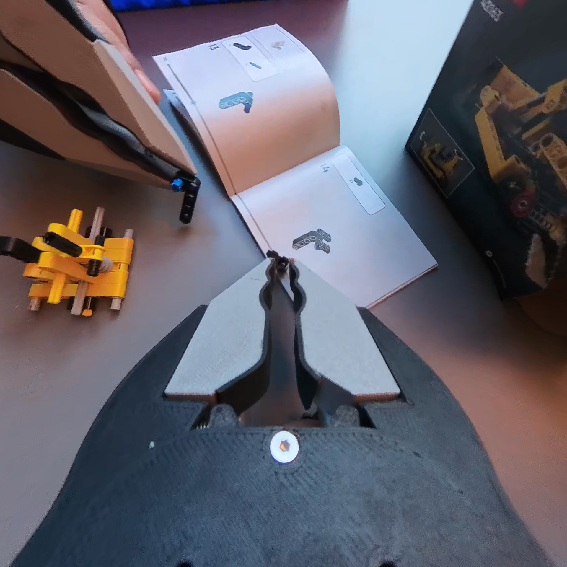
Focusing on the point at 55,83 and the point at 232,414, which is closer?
the point at 232,414

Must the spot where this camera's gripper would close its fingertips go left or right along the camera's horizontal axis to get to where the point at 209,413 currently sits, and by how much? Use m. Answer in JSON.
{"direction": "left", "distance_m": 0.019}

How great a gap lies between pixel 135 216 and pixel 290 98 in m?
0.137

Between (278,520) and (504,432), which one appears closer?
(278,520)

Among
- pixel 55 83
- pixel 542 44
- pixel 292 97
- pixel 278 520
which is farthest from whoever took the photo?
pixel 292 97

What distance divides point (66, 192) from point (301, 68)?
0.634 feet

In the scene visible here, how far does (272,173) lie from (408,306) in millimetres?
137

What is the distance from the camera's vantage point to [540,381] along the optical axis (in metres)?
0.147

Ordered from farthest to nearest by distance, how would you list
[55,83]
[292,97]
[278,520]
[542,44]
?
[292,97] > [55,83] > [542,44] > [278,520]

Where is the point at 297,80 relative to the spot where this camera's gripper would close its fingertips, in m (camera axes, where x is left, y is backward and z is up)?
(-0.010, -0.012, 0.127)

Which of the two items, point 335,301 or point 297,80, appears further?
point 297,80

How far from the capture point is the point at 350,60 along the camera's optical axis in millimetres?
225

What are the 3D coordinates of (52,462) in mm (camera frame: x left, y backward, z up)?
(125, -128, -97)

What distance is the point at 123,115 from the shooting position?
0.397 ft

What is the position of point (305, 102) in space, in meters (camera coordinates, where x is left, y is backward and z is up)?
(-0.015, -0.166, 0.126)

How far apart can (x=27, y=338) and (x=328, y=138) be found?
0.245 m

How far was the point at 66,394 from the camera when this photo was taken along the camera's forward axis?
5.44 inches

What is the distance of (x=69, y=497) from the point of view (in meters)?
0.046

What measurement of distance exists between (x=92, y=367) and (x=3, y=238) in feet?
0.267

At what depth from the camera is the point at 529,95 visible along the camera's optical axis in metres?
0.107

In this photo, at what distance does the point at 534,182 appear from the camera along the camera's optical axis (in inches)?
4.64

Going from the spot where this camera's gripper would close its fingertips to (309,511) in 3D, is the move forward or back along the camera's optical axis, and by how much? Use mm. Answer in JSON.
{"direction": "back", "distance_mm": 111}

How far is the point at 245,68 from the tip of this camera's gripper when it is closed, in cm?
13.9

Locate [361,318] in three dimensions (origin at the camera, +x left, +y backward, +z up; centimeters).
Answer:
(-3.0, -9.0, -1.3)

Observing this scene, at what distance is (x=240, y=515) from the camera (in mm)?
41

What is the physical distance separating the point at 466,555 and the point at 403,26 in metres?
0.376

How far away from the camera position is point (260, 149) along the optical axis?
168 millimetres
